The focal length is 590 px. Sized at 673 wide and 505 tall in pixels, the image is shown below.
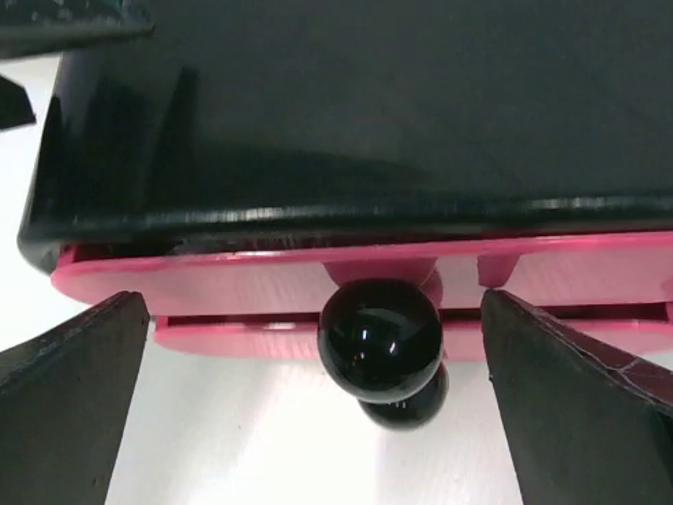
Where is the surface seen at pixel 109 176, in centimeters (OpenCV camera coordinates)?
(-5.4, -1.8, 13.8)

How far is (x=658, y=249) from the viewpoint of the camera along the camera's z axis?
0.12 meters

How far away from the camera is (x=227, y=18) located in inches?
5.77

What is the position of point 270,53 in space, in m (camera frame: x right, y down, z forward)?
(-0.016, -0.048, 0.140)

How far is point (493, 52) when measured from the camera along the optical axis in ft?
0.42

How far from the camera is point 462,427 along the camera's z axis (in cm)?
27.7

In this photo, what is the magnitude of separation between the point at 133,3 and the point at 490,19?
79mm

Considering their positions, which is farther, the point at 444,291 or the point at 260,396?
the point at 260,396

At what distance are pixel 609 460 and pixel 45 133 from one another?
146 mm

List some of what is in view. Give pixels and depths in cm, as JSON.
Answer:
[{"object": "black drawer knob", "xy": [381, 336], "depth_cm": 13.4}]

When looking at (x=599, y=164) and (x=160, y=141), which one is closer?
(x=599, y=164)

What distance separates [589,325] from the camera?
16.5 cm

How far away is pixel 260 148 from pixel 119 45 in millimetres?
54

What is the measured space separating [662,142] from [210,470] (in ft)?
0.82

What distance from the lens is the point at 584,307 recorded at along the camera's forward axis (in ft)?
0.53

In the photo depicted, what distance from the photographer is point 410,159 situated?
0.408ft

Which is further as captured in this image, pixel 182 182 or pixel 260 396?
pixel 260 396

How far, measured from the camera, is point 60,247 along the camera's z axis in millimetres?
144
